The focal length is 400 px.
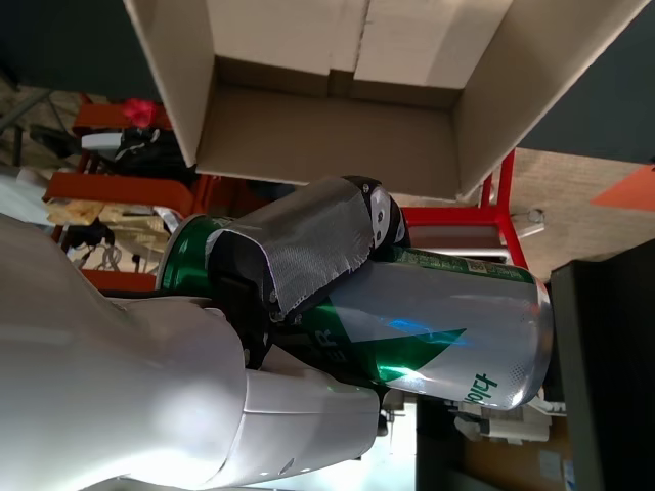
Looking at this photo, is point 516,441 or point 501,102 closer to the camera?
point 501,102

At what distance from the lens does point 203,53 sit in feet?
0.90

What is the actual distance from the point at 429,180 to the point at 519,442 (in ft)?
11.55

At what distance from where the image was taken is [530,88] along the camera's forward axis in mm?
228

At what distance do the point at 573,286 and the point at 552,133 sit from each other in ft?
7.77

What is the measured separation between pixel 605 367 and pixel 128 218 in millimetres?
2391

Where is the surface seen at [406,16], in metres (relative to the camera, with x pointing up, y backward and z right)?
(0.156, -0.269, 0.051)

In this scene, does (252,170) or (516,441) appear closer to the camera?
(252,170)

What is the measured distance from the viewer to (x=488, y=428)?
2.97 m

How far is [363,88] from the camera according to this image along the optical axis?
0.33 meters

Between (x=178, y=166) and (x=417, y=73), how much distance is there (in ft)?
3.29

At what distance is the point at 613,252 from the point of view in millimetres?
2387

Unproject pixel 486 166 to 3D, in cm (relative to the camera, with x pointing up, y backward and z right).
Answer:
(5.7, -28.0, 10.9)

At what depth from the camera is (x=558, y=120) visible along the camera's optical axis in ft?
1.16

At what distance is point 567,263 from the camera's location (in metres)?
2.54

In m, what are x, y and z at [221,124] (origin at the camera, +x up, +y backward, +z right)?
(0.099, -0.320, -0.088)

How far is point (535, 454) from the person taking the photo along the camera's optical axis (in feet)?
9.91

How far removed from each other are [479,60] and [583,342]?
7.849ft

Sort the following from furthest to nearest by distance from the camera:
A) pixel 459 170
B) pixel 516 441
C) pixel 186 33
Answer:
pixel 516 441
pixel 459 170
pixel 186 33

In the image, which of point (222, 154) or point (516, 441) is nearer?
point (222, 154)

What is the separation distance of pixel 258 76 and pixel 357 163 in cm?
10.5

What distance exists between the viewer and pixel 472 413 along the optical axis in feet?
10.48

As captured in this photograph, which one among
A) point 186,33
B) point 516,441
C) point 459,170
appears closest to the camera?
point 186,33
